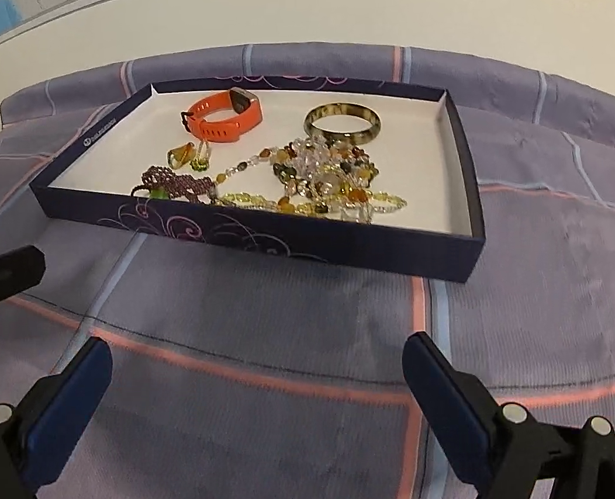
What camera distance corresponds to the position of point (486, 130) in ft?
0.900

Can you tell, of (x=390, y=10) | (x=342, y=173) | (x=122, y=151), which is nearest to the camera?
(x=342, y=173)

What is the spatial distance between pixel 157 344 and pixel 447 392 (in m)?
0.128

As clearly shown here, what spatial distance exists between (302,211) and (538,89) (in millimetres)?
319

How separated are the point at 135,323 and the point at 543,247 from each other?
236 millimetres

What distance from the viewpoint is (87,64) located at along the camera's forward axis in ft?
1.307

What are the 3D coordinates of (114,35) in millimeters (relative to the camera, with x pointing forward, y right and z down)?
(365, -247, -289)

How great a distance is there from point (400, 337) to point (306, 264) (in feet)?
0.204

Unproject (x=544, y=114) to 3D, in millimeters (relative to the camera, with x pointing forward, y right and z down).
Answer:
(322, 276, -147)

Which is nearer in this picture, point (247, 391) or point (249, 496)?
point (249, 496)

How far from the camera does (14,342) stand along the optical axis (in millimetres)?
148

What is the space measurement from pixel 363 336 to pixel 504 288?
0.269 feet

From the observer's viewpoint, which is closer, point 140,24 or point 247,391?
point 247,391

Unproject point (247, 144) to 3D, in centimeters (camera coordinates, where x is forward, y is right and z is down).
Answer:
(27.2, -4.6, -8.3)

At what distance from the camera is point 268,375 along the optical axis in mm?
144

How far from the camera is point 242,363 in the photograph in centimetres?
14.8

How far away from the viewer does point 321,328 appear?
0.161m

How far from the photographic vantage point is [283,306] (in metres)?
0.169

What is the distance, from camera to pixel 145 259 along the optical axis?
0.193 metres

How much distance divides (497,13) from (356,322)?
0.360 m

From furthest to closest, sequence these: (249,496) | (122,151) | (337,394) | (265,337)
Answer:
(122,151), (265,337), (337,394), (249,496)

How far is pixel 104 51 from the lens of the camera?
0.382 m

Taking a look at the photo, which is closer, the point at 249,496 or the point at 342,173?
the point at 249,496
